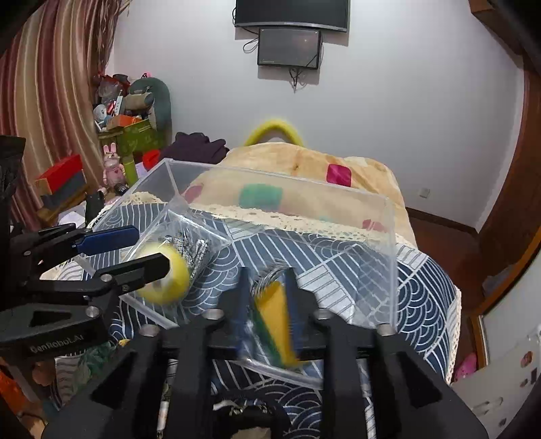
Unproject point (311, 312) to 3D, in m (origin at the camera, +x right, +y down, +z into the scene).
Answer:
(0.019, 0.036, 0.078)

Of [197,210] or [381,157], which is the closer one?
[197,210]

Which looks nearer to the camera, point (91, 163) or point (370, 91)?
point (370, 91)

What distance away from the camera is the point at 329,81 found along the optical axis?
109.3 centimetres

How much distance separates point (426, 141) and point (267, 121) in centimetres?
120.9

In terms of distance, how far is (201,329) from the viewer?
0.220 ft

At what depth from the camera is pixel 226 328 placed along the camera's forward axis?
0.071 meters

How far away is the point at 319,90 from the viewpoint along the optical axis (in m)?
1.153

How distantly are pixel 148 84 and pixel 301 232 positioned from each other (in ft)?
5.914

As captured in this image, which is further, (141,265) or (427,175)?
(427,175)

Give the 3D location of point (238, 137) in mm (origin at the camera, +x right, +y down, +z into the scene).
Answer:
(-204, -671, 1519)

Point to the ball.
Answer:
(169,280)

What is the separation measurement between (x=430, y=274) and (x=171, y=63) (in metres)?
1.922

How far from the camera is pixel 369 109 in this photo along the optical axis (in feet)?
3.703

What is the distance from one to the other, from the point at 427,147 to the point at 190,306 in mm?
1727

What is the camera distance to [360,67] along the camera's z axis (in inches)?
37.99

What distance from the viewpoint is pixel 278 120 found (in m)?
1.361

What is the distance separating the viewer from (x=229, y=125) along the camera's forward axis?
57.63 inches

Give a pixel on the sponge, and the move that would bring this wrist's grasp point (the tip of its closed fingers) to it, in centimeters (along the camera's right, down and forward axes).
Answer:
[274, 320], offset (0.5, 2.8, 0.1)
